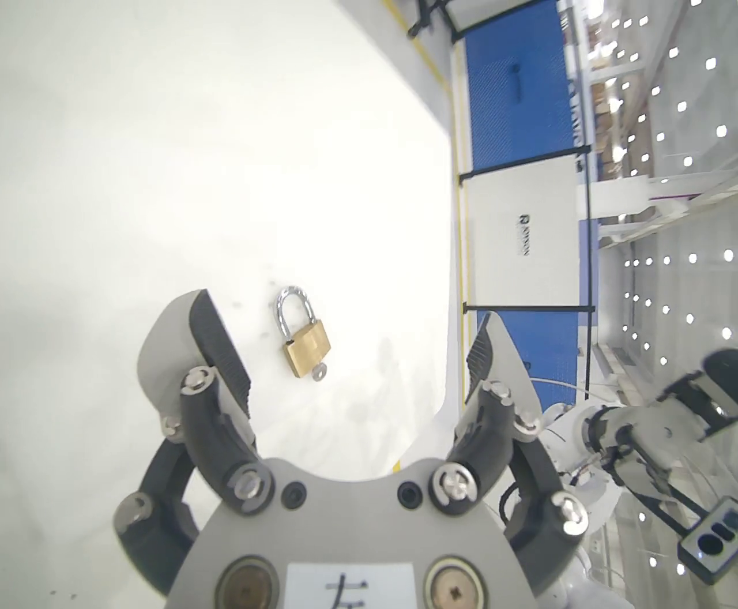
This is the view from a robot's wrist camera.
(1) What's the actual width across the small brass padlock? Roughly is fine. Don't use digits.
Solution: four centimetres
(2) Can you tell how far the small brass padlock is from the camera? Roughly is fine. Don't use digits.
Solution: twenty-five centimetres
